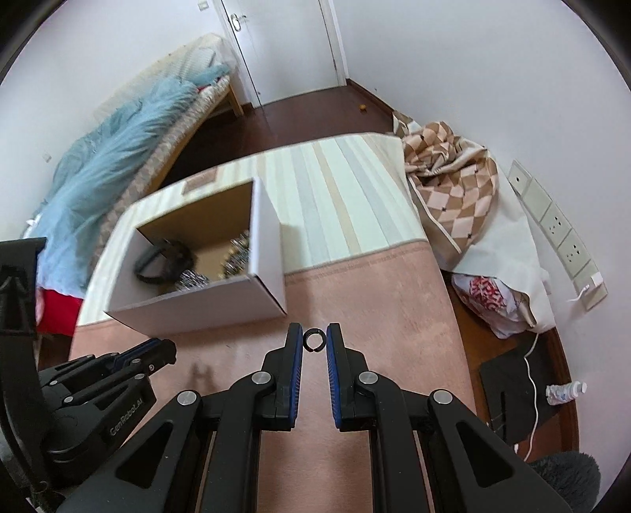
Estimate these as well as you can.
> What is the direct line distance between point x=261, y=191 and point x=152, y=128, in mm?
Roughly 801 mm.
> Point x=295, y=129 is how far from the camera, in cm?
It's about 142.6 cm away.
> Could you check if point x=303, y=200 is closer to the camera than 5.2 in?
no
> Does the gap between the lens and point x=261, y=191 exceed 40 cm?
no
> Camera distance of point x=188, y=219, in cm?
I'd estimate 24.9 cm.
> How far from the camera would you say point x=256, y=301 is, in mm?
About 186 mm from the camera.
